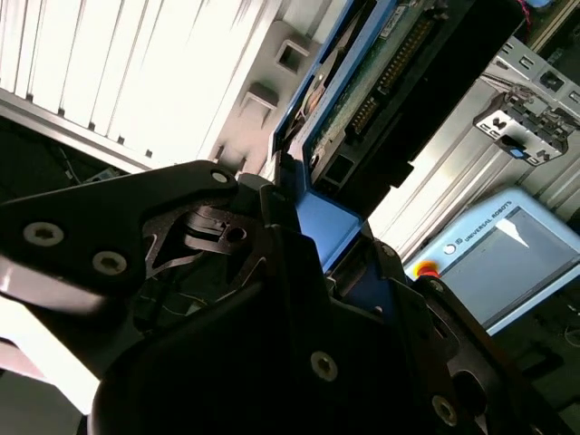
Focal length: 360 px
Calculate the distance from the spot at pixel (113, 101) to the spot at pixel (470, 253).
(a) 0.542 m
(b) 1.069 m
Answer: a
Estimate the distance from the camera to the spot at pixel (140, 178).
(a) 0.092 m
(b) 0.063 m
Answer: a
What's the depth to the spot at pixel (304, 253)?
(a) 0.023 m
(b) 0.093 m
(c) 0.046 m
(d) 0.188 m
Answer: b
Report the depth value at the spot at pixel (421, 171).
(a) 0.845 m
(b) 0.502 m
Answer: b
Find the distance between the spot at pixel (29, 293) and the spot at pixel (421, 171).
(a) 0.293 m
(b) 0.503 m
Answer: b
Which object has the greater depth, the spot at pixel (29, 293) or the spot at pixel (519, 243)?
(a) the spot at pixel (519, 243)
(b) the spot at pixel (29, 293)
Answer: a
